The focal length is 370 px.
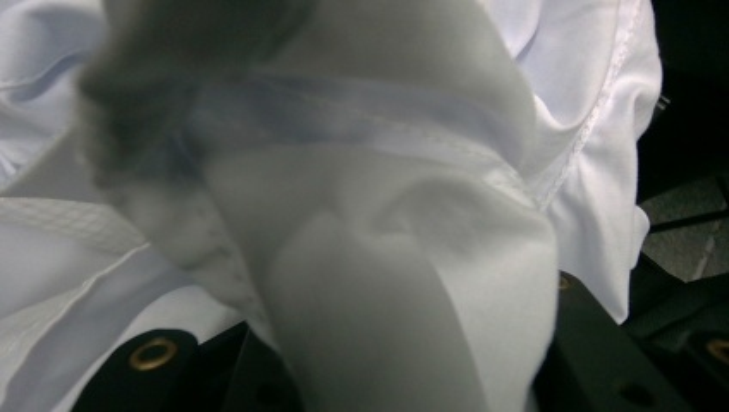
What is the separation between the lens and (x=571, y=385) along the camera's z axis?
0.172 ft

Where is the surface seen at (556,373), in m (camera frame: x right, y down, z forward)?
(0.030, 0.026, 0.057)

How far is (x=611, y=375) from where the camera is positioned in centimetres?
5.1

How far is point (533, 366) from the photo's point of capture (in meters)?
0.061

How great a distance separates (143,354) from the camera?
0.059m

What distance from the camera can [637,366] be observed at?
5.3 cm

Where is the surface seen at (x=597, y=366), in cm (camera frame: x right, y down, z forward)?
(3.3, 2.3, 5.3)

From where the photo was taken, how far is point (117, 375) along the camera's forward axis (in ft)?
0.179

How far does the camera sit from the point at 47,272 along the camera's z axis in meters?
0.201

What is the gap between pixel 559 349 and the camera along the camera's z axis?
0.189ft

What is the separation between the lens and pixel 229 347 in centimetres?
6.5
